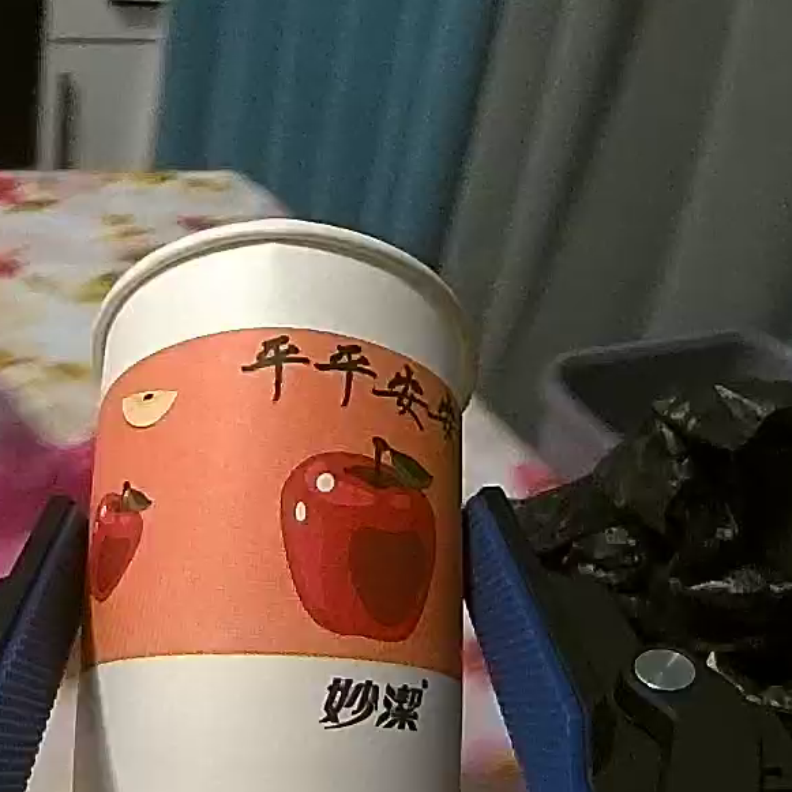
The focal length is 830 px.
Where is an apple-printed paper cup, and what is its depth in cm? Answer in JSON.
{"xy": [280, 530], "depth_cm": 9.3}
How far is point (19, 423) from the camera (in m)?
0.27
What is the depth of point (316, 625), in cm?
8.8
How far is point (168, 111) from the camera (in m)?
1.40
